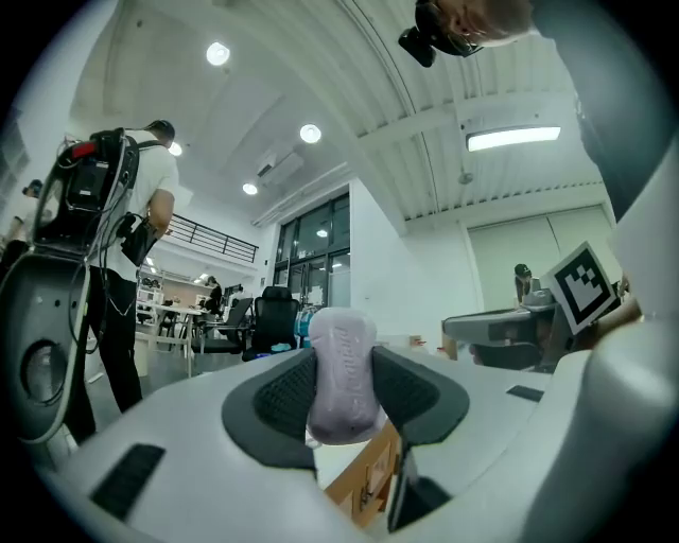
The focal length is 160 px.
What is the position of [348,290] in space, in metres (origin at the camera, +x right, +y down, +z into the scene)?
(0.166, 0.471, 3.713)

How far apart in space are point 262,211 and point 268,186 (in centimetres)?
134.3

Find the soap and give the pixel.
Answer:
(342, 370)

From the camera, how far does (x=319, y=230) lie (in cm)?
482.4

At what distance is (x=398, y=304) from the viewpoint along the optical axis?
2.696 metres

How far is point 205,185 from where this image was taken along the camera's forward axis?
163.94 inches

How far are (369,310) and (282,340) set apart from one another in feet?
5.967

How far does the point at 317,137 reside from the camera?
3.082 meters

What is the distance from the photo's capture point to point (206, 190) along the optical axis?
428.1cm

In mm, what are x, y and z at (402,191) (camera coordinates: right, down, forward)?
(908, -1169, 2154)

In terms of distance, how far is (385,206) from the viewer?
2.156 m

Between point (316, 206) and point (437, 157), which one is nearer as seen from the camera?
point (437, 157)

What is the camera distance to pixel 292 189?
5147 mm

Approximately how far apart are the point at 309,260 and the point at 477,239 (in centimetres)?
405.6

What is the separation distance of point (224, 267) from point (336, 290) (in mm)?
4033

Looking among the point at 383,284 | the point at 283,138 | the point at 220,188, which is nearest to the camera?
the point at 383,284

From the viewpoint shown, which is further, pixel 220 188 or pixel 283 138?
pixel 220 188

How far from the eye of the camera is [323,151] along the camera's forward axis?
3.840 m
